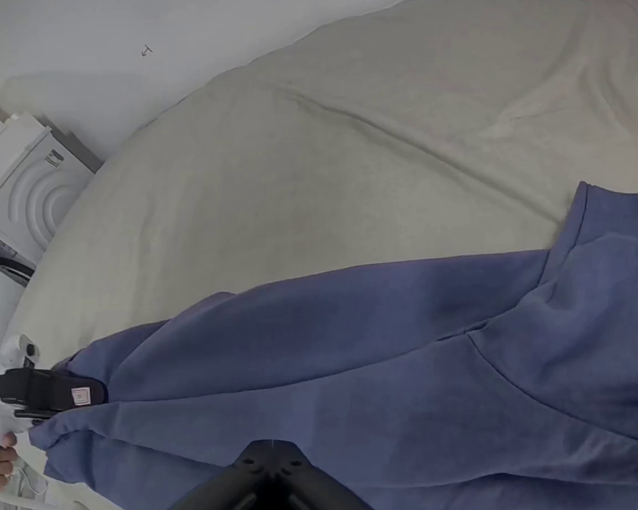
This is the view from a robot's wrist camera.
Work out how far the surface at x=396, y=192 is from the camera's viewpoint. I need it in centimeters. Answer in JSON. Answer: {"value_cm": 24.1}
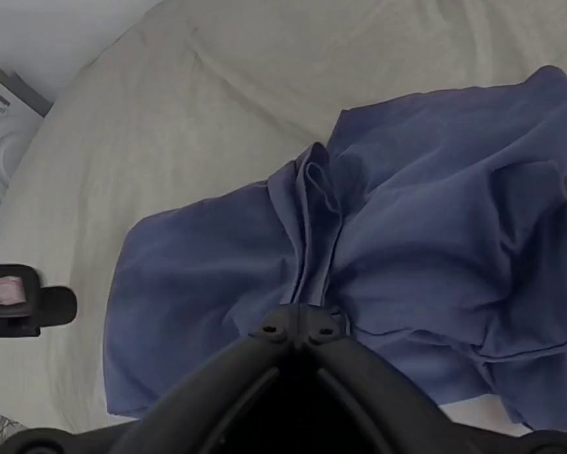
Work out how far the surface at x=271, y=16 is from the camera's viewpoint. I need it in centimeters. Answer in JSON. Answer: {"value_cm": 44.9}
